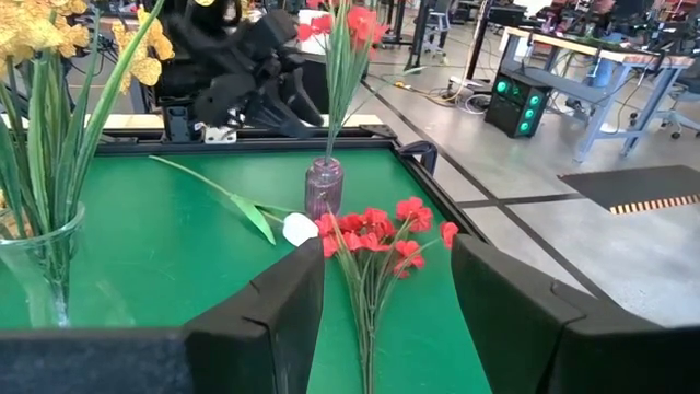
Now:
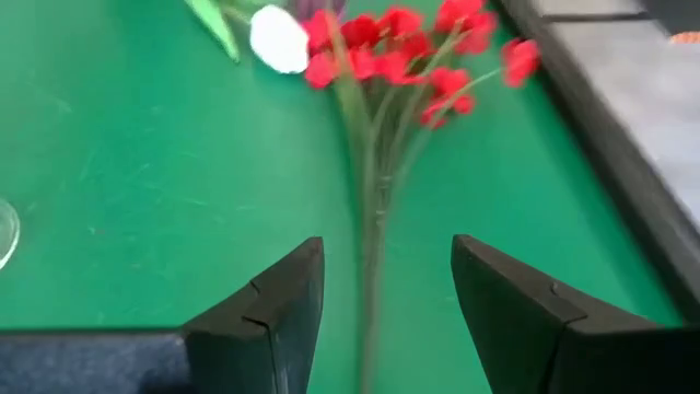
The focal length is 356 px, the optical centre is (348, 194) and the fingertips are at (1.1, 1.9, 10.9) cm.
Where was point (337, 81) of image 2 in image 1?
[338, 251]
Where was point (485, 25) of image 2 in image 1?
[424, 215]
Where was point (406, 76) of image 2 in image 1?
[380, 246]
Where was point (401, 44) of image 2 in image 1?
[376, 228]
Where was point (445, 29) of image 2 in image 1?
[402, 218]
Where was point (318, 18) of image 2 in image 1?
[325, 217]
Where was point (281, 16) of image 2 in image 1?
[302, 218]
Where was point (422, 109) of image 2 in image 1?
[392, 265]
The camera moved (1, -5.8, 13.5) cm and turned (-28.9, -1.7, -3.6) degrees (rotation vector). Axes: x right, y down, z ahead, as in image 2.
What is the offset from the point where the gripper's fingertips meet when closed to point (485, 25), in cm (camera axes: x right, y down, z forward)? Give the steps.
In image 1: (424, 215)
Lens distortion: small
Corrected for the turn = (424, 215) rotated by (28.9, 1.7, 3.6) degrees = (448, 30)
Shift in x = 448 − 485 = -37 px
Pixels from centre = 448 − 348 = 100 px
Depth = (focal length × move right − pixels from centre × move ahead) ÷ shift = (356 × 1 − 100 × 13.5) ÷ (-37) = (356 − 1350) ÷ (-37) = -994 ÷ (-37) = 26.9 cm
Right of the camera = (x − centre x) × depth ÷ focal length = (485 − 348) × 26.9 ÷ 356 = 10.4 cm
Down from the camera = (y − centre y) × depth ÷ focal length = (25 − 194) × 26.9 ÷ 356 = -12.8 cm
From the fingertips = (right, down, depth) − fingertips = (10.4, -12.8, 26.9) − (1.1, 1.9, 10.9) = (9.3, -14.7, 16.0) cm
Between the fingers? no
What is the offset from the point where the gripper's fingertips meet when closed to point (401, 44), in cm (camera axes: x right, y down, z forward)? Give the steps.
In image 1: (376, 228)
Lens distortion: small
Corrected for the turn = (376, 228) rotated by (28.9, 1.7, 3.6) degrees = (393, 42)
Shift in x = 393 − 401 = -8 px, too small to triangulate
Depth ≈ 24.9 cm
Right of the camera = (x − centre x) × depth ÷ focal length = (401 − 348) × 24.9 ÷ 356 = 3.7 cm
Down from the camera = (y − centre y) × depth ÷ focal length = (44 − 194) × 24.9 ÷ 356 = -10.5 cm
From the fingertips = (right, down, depth) − fingertips = (3.7, -10.5, 24.9) − (1.1, 1.9, 10.9) = (2.6, -12.4, 14.0) cm
Between the fingers? no
